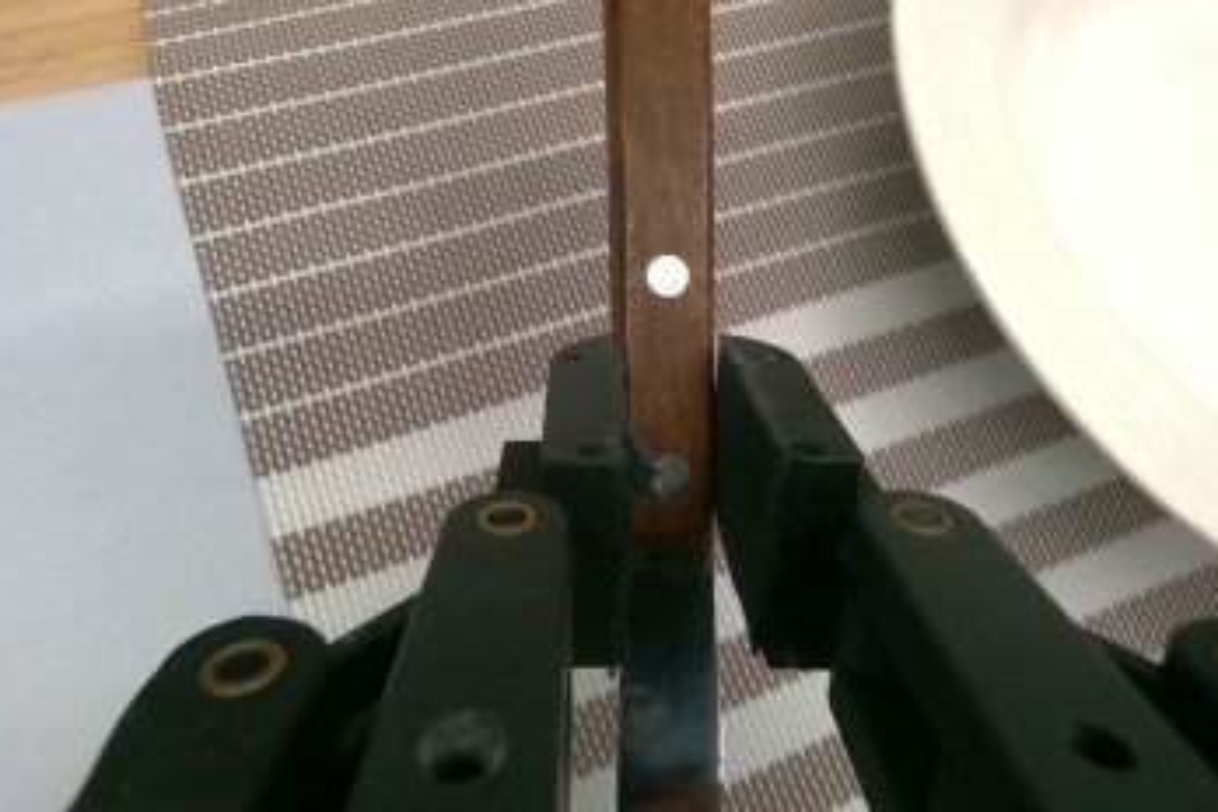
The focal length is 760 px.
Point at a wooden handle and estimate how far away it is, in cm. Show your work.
Location: (659, 169)
Opposite edges: (614, 259), (712, 257)
Size in pixels = √((712 - 614)² + (259 - 257)²) = 98 px
True size ≈ 1.3 cm
Distance = focal length × true size / size in pixels = 760 × 1.3 / 98 = 10.1 cm
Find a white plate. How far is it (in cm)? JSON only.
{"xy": [1118, 96], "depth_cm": 18.2}
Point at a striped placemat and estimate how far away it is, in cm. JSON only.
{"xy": [383, 96], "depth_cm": 16.7}
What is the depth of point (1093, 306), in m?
0.140
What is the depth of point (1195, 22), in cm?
18.9
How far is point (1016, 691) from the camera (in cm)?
5.2
